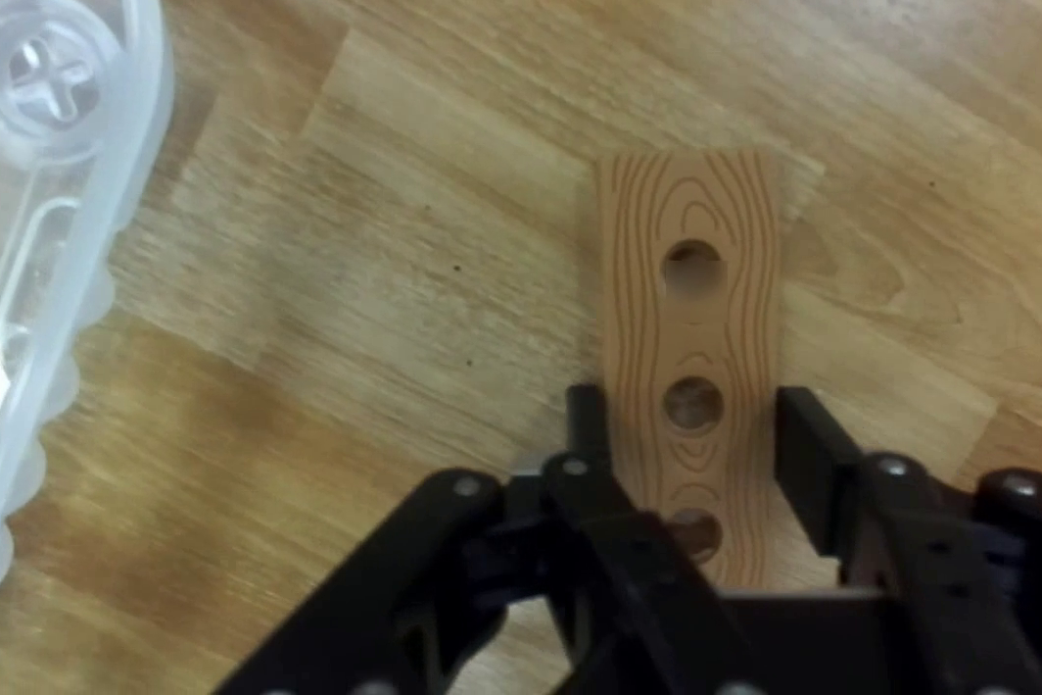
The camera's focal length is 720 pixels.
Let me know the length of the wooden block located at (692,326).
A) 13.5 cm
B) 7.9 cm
B
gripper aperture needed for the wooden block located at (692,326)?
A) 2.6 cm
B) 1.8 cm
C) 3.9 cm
C
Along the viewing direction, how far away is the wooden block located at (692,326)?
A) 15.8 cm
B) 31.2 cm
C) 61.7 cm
A
